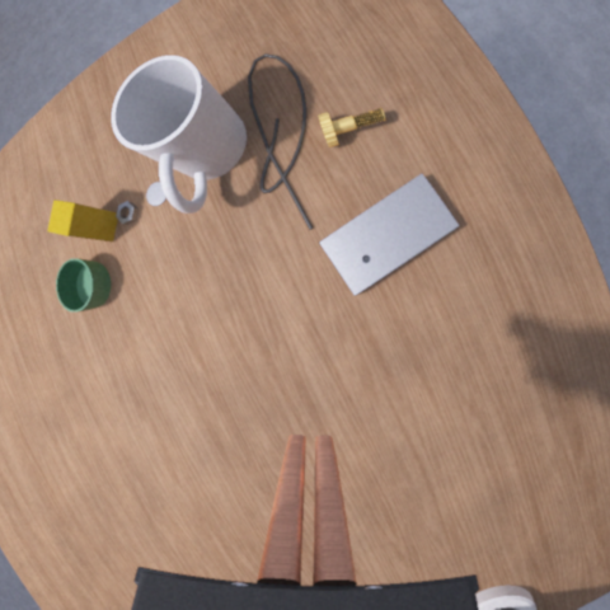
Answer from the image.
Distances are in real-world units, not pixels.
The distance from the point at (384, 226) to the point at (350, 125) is 87 mm.
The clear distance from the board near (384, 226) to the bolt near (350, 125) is 53 mm.
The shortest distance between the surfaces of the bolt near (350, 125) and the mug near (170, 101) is 67 mm.
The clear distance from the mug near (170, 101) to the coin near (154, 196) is 21 mm.
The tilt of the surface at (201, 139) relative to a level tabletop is 89 degrees.
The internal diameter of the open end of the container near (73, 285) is 48 mm.
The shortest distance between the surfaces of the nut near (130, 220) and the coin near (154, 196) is 13 mm.
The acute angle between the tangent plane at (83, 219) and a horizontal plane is 90 degrees.
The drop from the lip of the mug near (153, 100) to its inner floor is 97 mm.
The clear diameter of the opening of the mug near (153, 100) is 69 mm.
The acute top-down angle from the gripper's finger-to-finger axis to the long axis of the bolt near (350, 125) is 17 degrees.
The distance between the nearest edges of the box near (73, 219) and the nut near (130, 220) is 4 mm.
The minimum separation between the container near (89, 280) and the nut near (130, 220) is 48 mm.
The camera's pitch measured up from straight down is 11 degrees.
